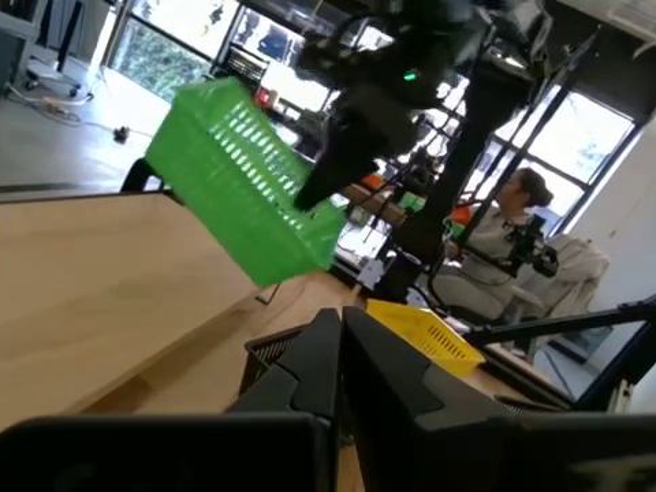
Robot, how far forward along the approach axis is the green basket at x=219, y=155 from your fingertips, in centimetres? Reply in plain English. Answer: The remaining forward travel before the fingers are even with the green basket at x=219, y=155 is 23.9 cm.
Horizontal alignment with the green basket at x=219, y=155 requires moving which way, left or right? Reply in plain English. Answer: For alignment with the green basket at x=219, y=155, the direction of travel is left.
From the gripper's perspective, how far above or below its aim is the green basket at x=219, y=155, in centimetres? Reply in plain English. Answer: In end-effector coordinates, the vertical delta from the gripper's pointing axis to the green basket at x=219, y=155 is 1.0 cm up.
